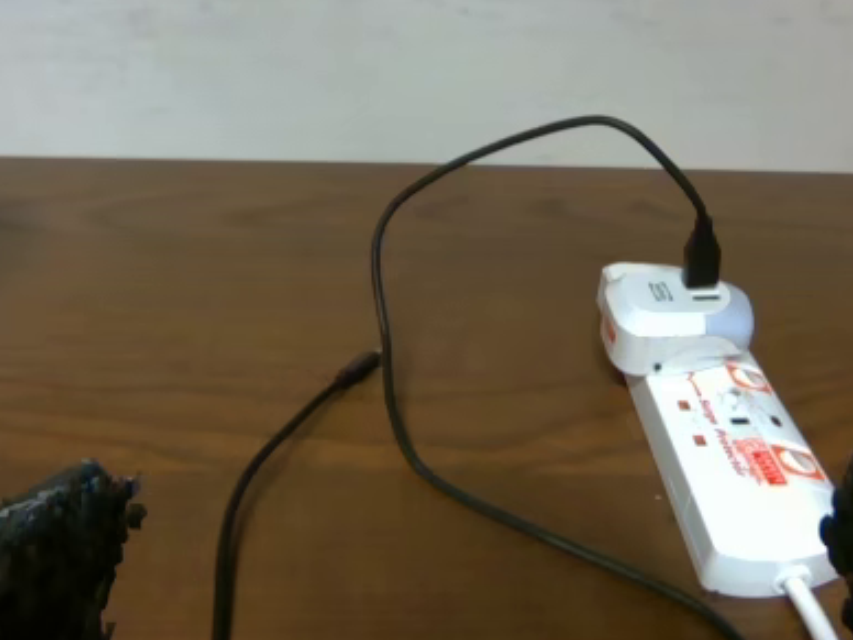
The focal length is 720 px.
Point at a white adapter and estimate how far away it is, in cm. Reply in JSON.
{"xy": [748, 484], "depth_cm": 28.2}
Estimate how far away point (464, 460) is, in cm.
32.7
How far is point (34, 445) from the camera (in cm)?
33.1
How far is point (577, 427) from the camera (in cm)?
34.4
